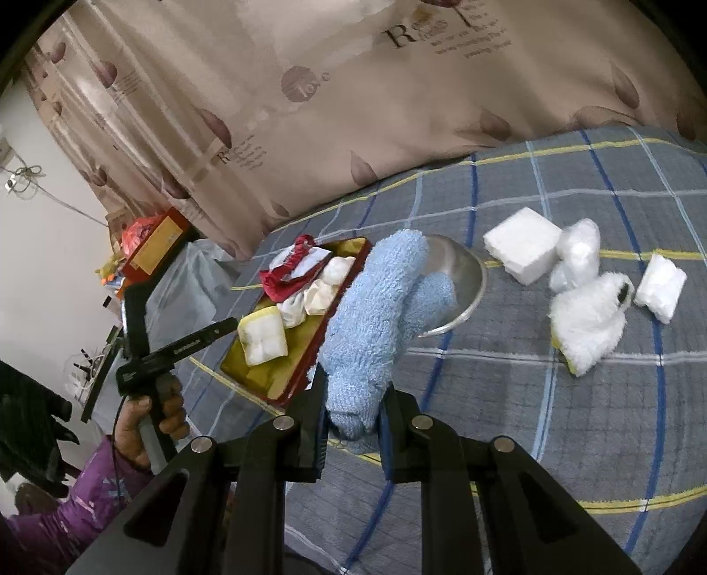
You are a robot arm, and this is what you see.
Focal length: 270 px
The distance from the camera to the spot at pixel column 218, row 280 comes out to one hundred three centimetres.
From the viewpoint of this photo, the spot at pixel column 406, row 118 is thirty-nine centimetres away.
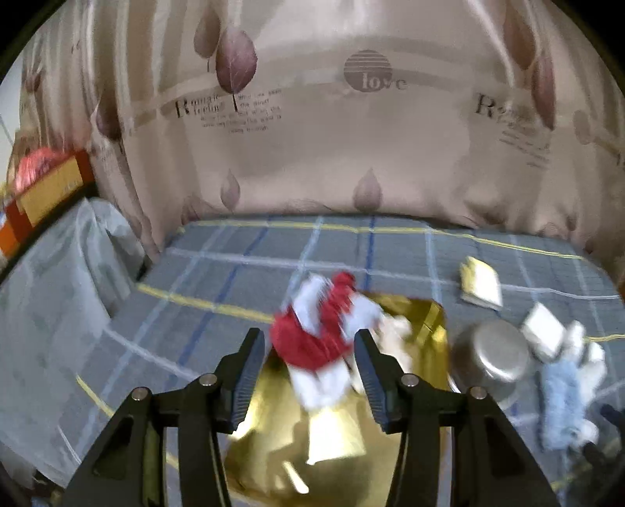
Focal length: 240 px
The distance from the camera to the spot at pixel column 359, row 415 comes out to twenty centimetres.
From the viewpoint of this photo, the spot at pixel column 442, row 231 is thirty-nine centimetres away.
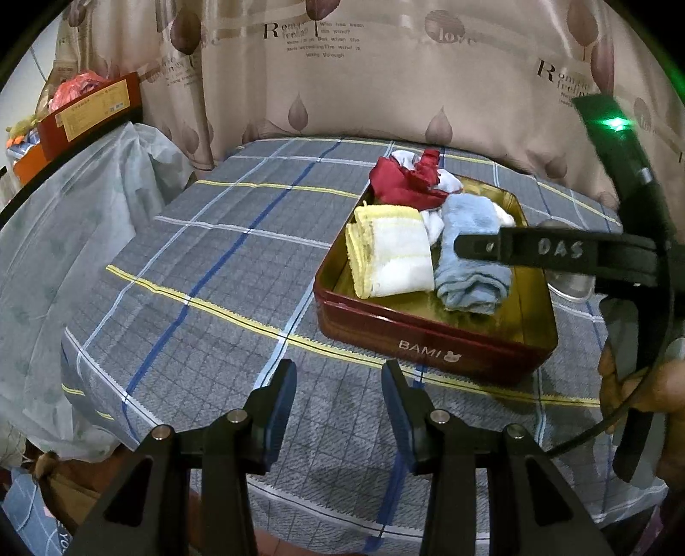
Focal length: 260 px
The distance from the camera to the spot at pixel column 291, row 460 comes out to fourteen centimetres.
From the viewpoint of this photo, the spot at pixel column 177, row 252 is twenty-seven centimetres away.
